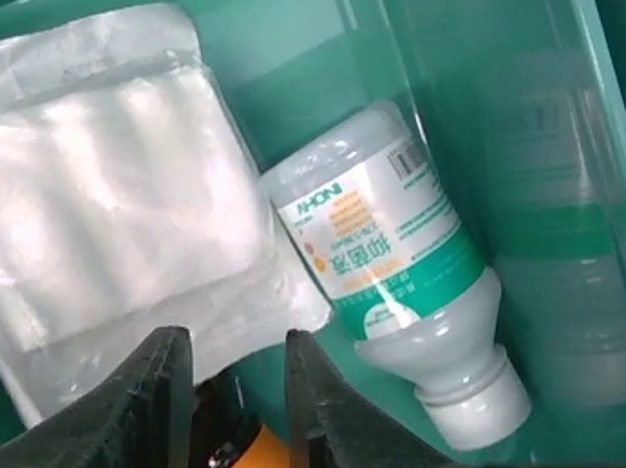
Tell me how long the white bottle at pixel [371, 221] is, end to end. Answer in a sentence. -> The longest visible dimension of the white bottle at pixel [371, 221] is 3.9 inches.
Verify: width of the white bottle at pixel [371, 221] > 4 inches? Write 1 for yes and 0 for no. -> 0
